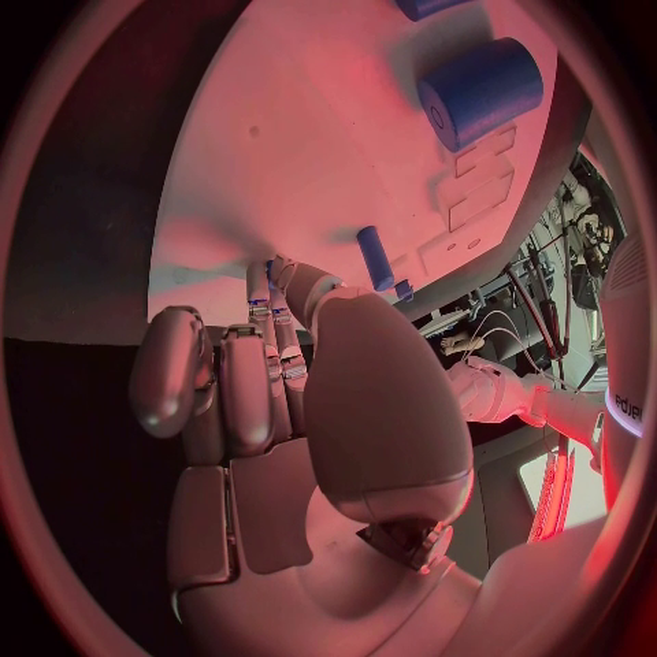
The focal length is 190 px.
The vector from the small peg seen at x=372, y=259 to the board seen at x=268, y=211 has a length of 72 mm.
Comparing the small peg seen at x=372, y=259 with the board seen at x=268, y=211, the object at greater depth is the small peg.
The range from the camera to the surface at x=177, y=279 is 111 mm.
Of the surface at x=212, y=323 and the surface at x=253, y=229, the one nearer the lens is the surface at x=253, y=229.
The camera sees the surface at x=405, y=240 at a depth of 170 mm.
From the viewpoint of this photo, the surface at x=478, y=245 is 216 mm away.
The camera is separated from the surface at x=236, y=304 by 175 mm.
